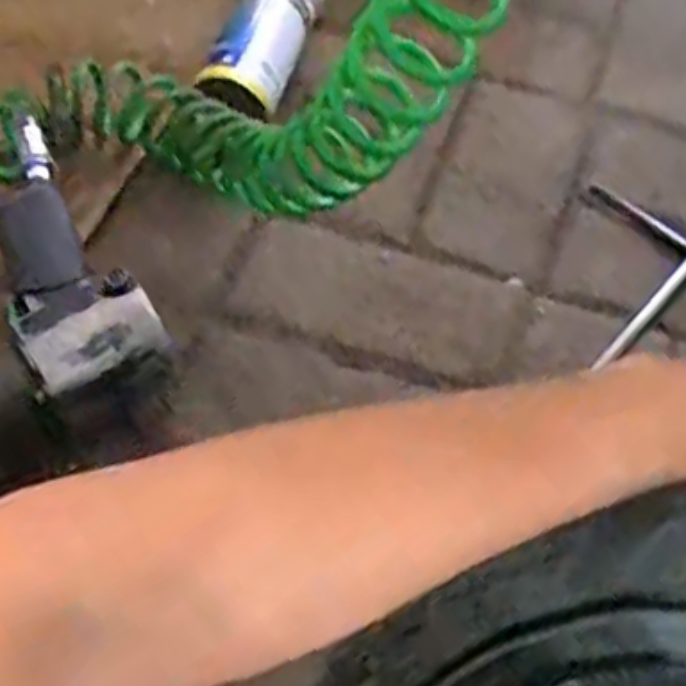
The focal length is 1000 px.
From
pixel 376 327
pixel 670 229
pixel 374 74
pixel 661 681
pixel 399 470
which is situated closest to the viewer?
pixel 399 470

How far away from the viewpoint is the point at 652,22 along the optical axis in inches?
36.03

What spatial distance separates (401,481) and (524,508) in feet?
0.159

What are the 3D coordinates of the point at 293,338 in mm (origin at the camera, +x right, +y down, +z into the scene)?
(-34, -3, 690)

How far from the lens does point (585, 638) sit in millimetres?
430

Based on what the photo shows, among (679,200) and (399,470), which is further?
(679,200)

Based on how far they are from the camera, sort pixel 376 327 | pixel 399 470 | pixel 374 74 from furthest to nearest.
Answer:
pixel 376 327 > pixel 374 74 > pixel 399 470

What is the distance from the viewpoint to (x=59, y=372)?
0.619m

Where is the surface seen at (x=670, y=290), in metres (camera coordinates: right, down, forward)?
(0.245, -0.039, 0.743)

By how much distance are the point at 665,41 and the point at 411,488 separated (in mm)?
735

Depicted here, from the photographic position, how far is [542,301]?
2.424 feet

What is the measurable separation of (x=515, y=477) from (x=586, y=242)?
47.3 cm

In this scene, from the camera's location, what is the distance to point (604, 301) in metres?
0.737

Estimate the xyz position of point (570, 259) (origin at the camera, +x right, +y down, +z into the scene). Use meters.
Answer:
(0.172, -0.063, 0.751)

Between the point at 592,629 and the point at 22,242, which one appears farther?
the point at 22,242

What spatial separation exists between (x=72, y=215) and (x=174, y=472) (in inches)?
21.22

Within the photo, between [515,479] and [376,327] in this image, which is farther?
[376,327]

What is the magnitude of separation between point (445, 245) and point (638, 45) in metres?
0.282

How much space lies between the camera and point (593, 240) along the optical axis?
759mm

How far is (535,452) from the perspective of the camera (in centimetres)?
32.0

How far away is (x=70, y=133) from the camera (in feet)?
2.471

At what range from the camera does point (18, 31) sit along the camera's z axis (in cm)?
104.6

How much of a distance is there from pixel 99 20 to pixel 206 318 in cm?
55.5
